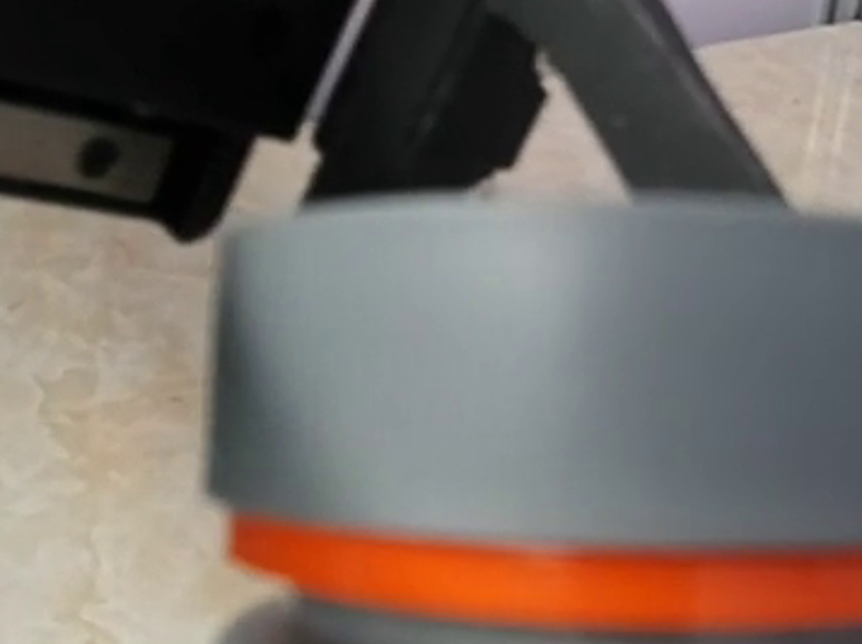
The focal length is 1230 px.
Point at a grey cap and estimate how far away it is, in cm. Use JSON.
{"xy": [667, 375], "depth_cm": 5.0}
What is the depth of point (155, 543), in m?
0.444
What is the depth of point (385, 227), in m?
0.054
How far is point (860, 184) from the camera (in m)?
0.684
